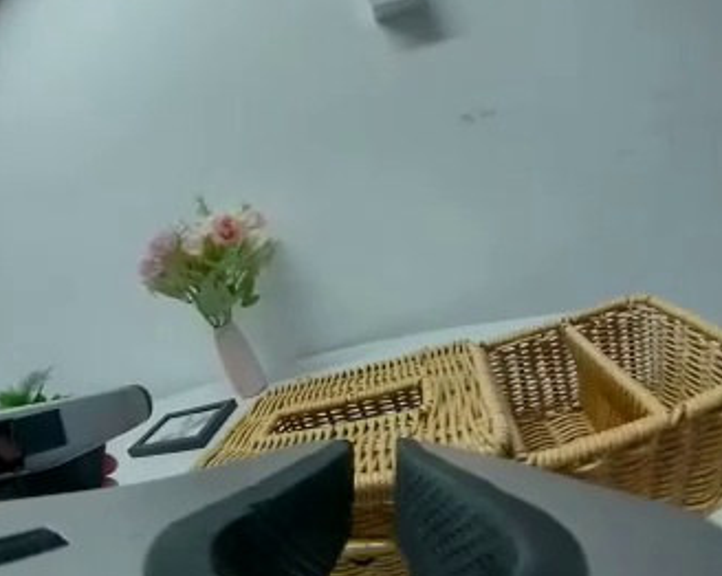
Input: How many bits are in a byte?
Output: Eight bits
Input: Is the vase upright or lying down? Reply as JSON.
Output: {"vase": "upright"}
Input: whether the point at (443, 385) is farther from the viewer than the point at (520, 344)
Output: no
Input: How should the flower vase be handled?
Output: Grip the vase gently around its body and keep it upright so it doesn't tip over.
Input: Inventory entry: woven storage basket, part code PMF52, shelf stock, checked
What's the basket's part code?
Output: PMF52
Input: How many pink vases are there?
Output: Just one
